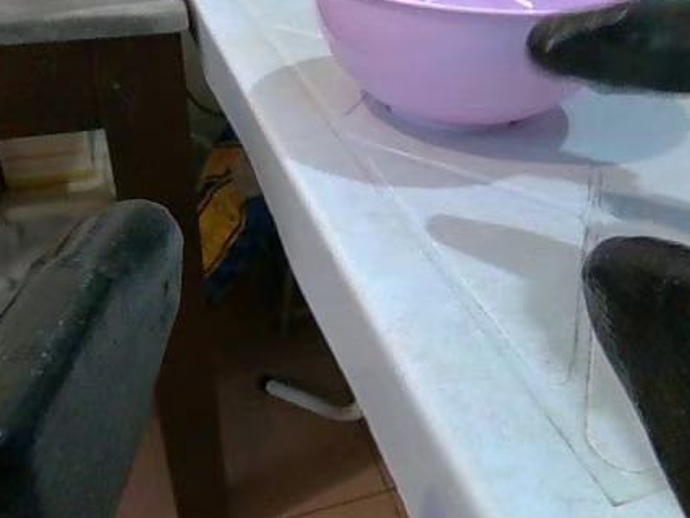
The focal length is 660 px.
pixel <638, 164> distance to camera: 27.1 cm.
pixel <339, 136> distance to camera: 28.4 cm.
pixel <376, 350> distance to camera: 19.0 cm.
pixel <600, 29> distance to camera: 18.1 cm.
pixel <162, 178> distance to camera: 51.3 cm.
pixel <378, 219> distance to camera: 23.4 cm.
